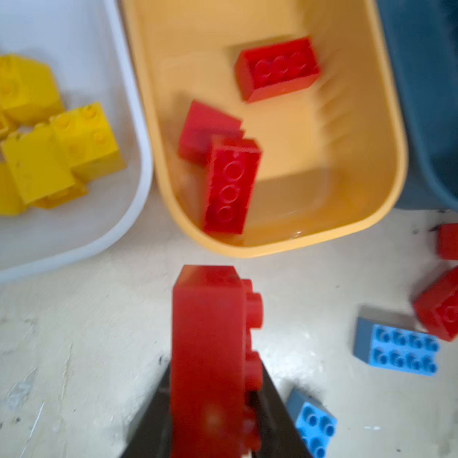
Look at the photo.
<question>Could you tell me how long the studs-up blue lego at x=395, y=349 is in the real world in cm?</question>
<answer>6.7 cm.</answer>
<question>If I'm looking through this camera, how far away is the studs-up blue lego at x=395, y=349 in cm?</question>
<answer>20.9 cm.</answer>
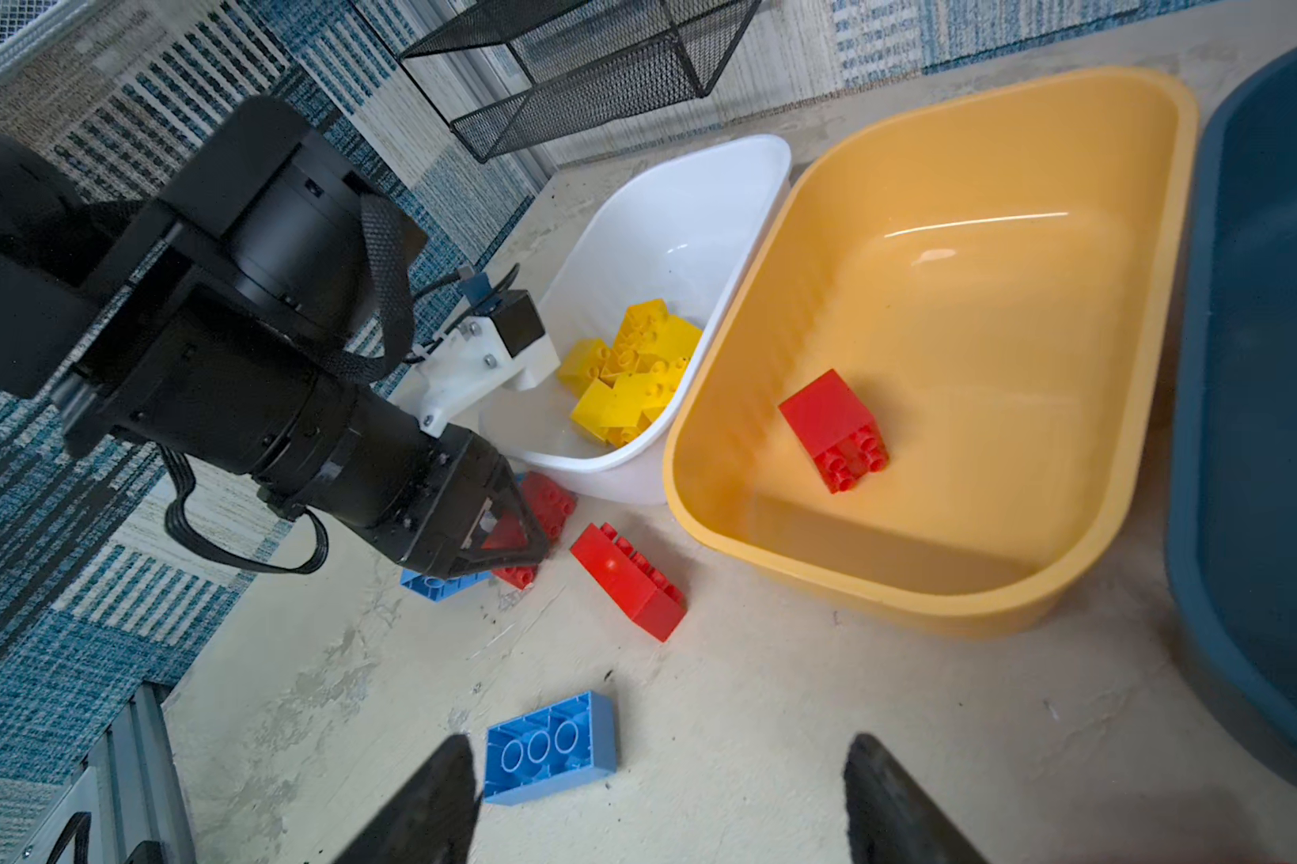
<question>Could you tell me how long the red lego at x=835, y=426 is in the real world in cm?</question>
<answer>4.8 cm.</answer>
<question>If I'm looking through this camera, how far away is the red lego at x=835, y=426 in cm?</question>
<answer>24.4 cm.</answer>
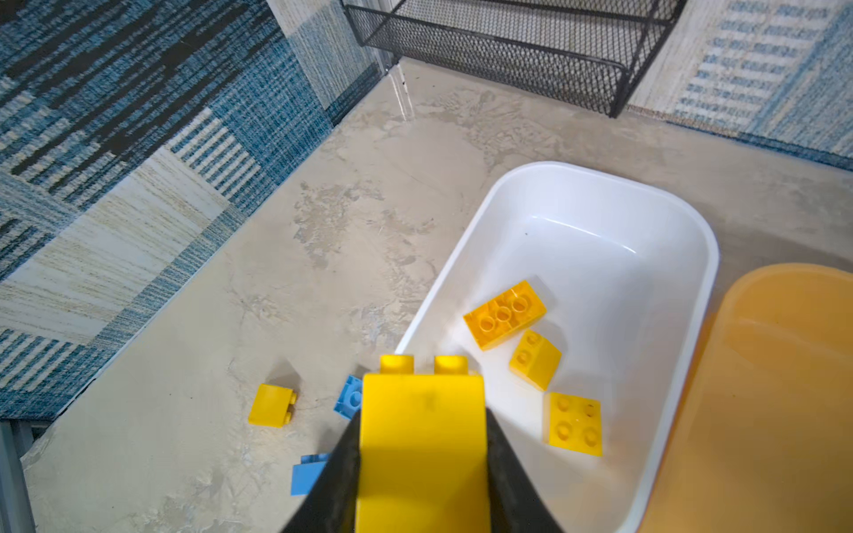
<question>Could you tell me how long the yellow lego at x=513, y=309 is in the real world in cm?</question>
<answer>6.4 cm.</answer>
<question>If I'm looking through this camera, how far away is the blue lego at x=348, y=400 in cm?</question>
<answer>27.1 cm.</answer>
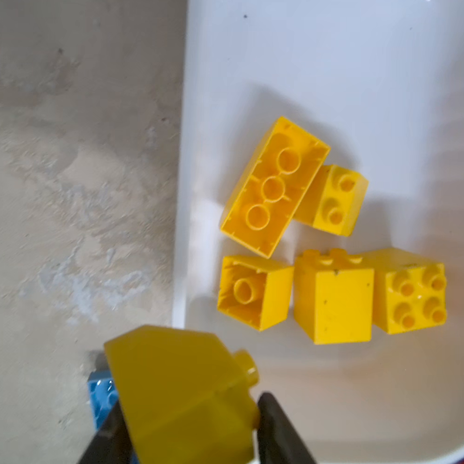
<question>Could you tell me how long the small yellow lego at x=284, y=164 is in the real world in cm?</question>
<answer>6.4 cm.</answer>
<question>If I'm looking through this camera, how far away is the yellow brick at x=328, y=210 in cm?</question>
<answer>16.2 cm.</answer>
